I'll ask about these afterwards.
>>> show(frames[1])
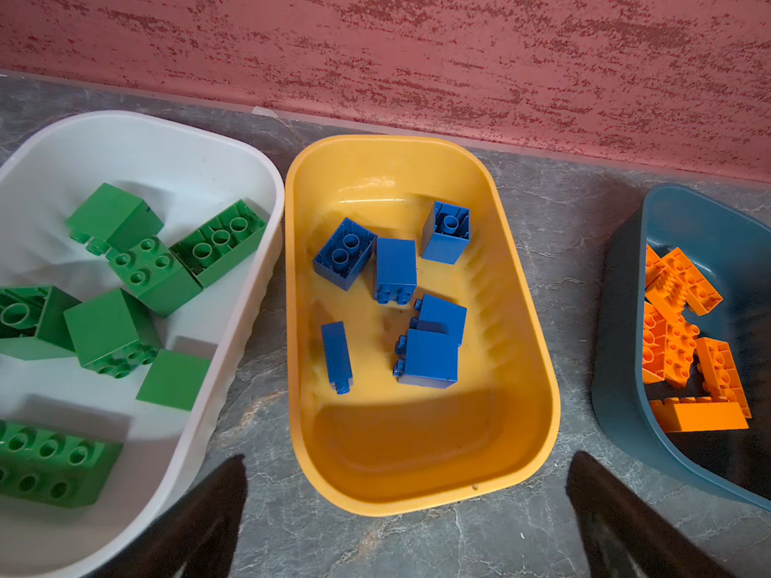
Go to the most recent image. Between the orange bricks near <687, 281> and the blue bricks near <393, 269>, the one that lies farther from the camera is the orange bricks.
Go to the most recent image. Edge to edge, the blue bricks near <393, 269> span 3.2 cm.
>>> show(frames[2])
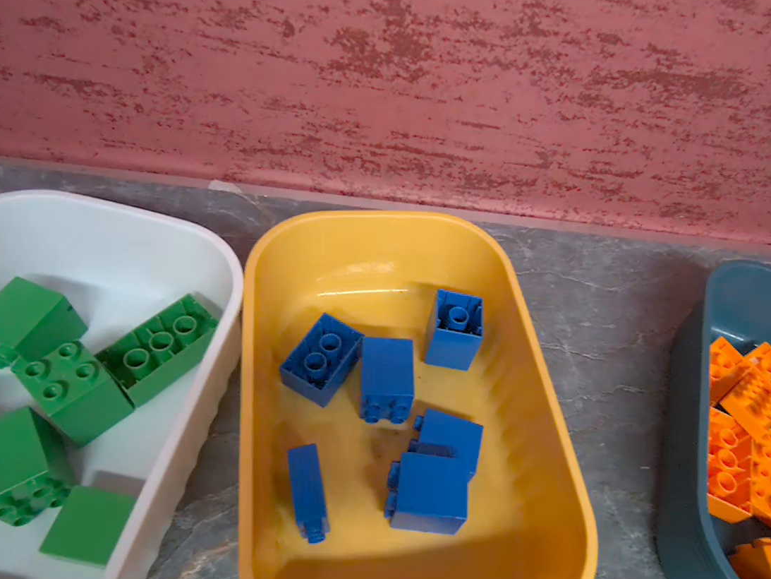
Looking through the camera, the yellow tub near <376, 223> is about 31.6 cm away.
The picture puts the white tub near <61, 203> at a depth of 27.6 cm.
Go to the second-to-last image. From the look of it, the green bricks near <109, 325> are 20.3 cm from the camera.
